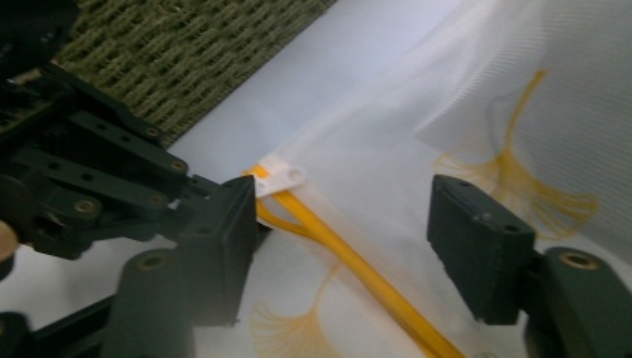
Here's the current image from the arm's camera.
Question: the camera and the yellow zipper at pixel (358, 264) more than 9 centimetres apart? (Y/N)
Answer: Y.

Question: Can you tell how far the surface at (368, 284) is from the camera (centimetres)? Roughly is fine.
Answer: About 15 centimetres.

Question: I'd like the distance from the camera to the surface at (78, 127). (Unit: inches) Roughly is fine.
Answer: Maybe 5 inches.

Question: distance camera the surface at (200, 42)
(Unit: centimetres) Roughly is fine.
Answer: Depth: 23 centimetres.

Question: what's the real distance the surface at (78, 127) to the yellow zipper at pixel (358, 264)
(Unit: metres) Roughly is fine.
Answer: Around 0.14 metres.

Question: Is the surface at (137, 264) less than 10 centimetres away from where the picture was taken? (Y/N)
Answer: Y.

